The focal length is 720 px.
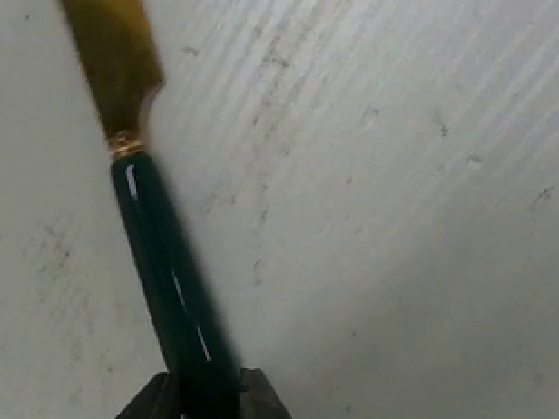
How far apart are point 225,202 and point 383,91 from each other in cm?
3.8

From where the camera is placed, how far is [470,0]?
0.454 feet

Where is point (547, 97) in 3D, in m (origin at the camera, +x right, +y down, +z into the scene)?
(0.049, -0.020, 0.138)

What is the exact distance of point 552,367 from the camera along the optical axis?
143 mm

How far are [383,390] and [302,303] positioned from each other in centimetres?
2.5

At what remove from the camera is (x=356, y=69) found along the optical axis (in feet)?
0.469

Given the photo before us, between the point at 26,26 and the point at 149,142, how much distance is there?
0.036m

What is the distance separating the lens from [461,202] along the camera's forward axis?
0.142 m

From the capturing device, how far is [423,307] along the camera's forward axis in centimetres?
14.6

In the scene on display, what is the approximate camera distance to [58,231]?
157mm

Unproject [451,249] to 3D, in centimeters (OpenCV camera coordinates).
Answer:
(3.4, 0.8, 14.4)

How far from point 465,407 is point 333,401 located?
2.7 centimetres

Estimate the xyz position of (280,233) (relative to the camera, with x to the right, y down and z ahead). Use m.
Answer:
(0.000, 0.005, 0.149)

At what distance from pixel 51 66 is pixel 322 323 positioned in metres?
0.079

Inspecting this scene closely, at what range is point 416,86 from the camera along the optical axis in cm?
14.2

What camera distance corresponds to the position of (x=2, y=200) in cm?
15.8

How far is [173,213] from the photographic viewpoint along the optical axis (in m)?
0.151

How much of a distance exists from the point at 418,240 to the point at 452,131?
0.86 inches
